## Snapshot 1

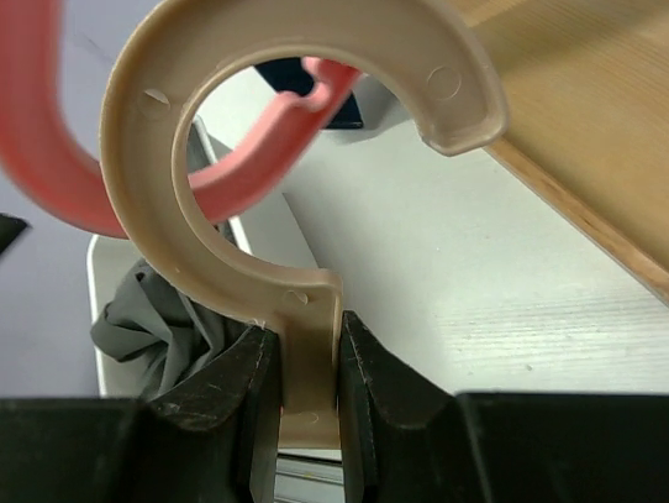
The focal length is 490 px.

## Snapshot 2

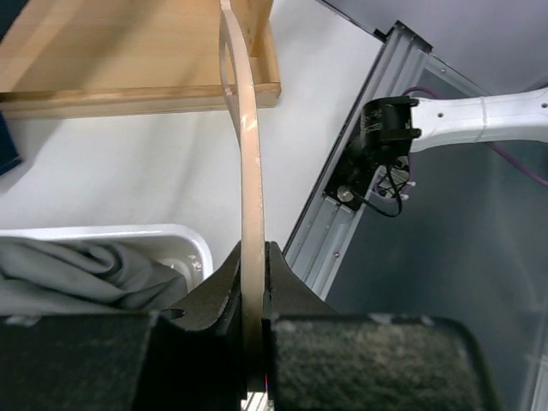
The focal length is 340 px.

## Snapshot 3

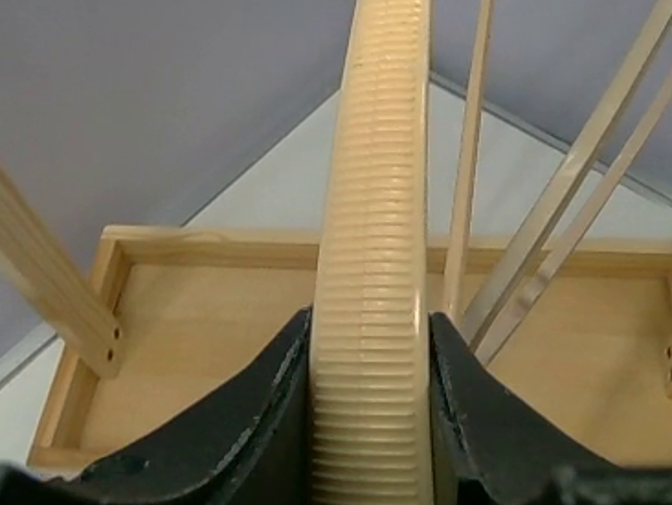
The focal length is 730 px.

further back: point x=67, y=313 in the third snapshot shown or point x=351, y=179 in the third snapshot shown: point x=67, y=313 in the third snapshot shown
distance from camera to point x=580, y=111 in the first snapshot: 45.3cm
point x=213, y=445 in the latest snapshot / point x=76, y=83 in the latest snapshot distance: 59.9cm
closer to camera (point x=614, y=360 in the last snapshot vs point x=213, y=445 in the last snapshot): point x=213, y=445 in the last snapshot
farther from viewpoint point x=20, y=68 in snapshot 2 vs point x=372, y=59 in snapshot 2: point x=372, y=59 in snapshot 2
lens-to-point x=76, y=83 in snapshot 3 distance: 62.3cm
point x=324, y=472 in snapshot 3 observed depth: 10.9cm
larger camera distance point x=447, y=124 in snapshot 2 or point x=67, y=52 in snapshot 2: point x=67, y=52 in snapshot 2
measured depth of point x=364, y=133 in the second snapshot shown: 49.2cm
